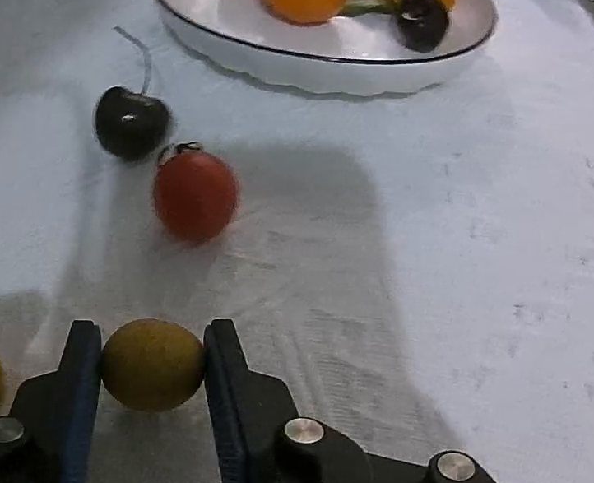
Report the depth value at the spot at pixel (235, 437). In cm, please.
About 8.2 cm.

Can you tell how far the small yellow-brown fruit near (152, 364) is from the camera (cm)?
About 10.8 cm.

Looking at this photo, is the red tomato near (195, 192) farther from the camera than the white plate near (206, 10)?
No.

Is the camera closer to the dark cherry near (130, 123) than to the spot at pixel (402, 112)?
Yes.

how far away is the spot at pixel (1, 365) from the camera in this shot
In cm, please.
About 11.3 cm.

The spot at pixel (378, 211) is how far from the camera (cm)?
About 17.5 cm.

